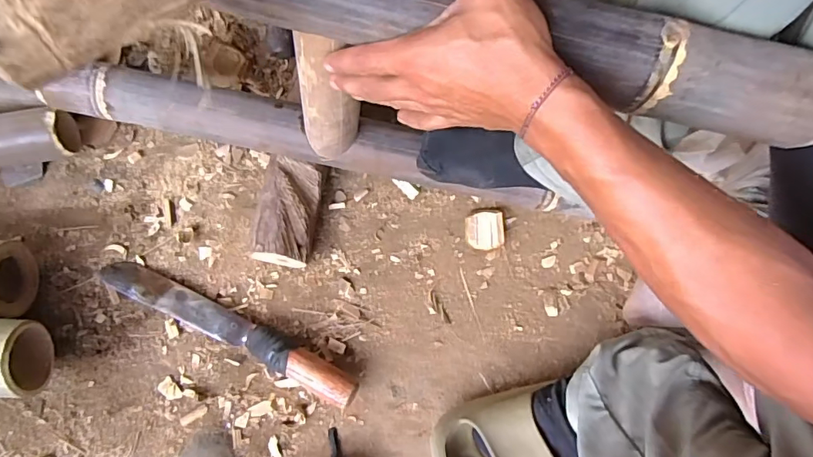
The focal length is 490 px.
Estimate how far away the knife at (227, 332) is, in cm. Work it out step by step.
Edge pixels: (106, 264), (354, 394)
Actual size parallel to the image plane ≈ 32.4 cm
Size in the image = √((354 − 106)² + (394 − 264)²) = 280 px
Depth = focal length × actual size ÷ size in the image = 490 × 32.4 ÷ 280 = 56.7 cm
